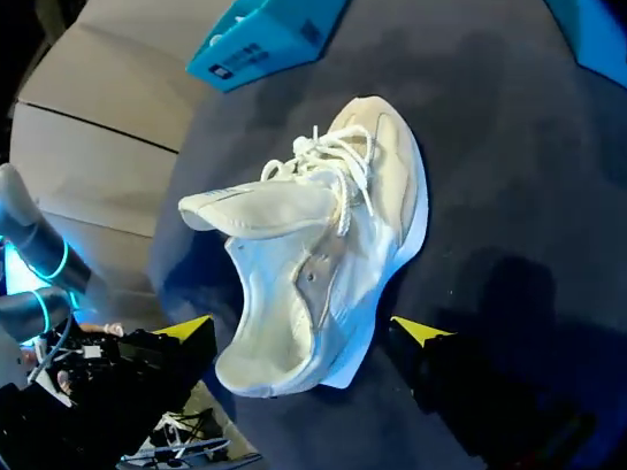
If this image loads line by line from the bottom up, which of the shoe or the shoebox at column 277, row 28 appears on screen first? Answer: the shoe
If the camera focused exactly on the shoebox, would the tongue be blurred because it lies in front of the focus or behind the focus? Answer: in front of the focus
